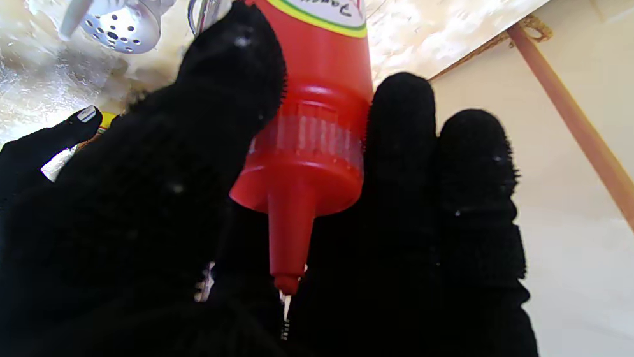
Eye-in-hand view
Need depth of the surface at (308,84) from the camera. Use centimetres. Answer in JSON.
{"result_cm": 10}

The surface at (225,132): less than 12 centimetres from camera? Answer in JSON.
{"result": true}

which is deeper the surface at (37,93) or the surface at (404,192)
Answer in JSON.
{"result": "surface at (37,93)"}

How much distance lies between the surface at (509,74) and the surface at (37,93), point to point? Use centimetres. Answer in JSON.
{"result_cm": 45}

